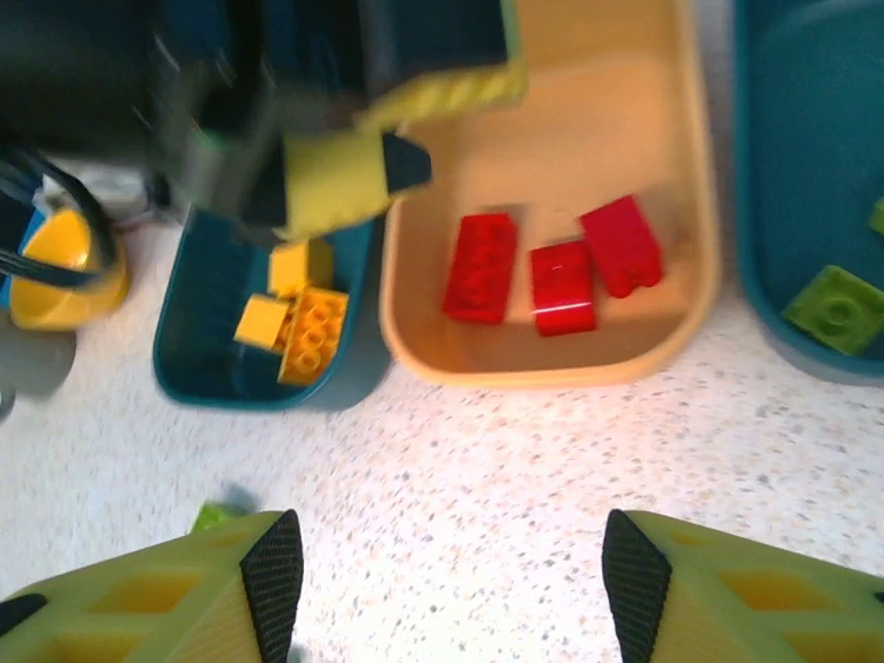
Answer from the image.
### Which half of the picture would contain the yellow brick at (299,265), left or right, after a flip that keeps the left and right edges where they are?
Left.

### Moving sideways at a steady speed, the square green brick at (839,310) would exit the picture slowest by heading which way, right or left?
Left.

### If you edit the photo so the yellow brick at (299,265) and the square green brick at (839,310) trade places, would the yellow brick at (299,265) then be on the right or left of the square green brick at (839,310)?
Right.

